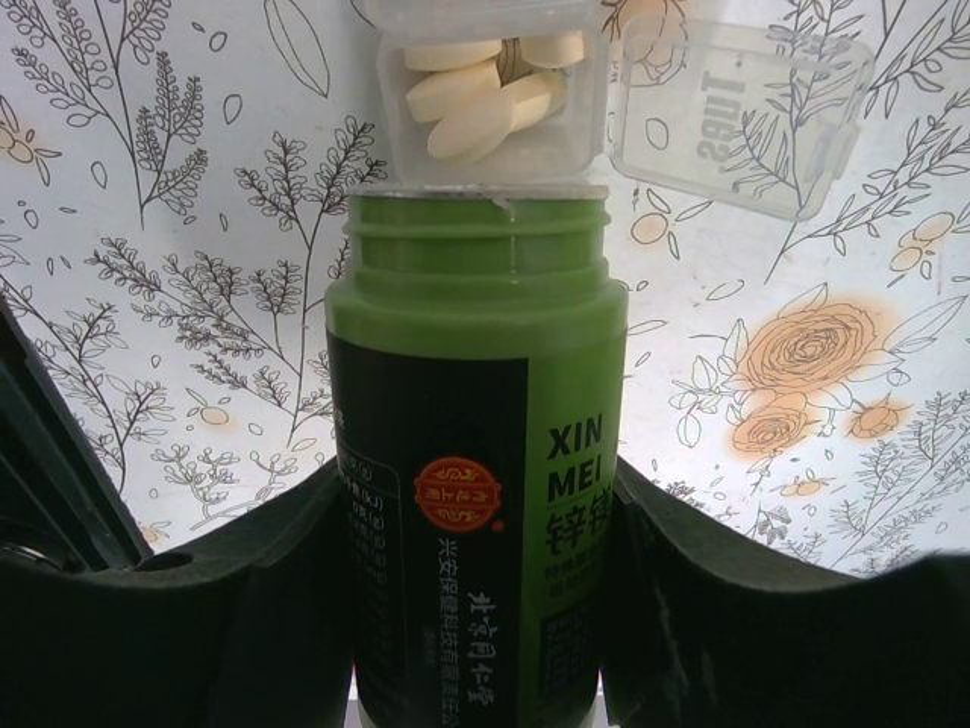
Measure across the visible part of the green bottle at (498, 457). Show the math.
Real size ≈ 4.4 cm
Edges: (338, 457), (616, 457)
Apparent size = 616 - 338 = 278 px
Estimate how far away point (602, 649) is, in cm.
10.4
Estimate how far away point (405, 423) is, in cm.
8.3
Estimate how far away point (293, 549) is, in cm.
7.7
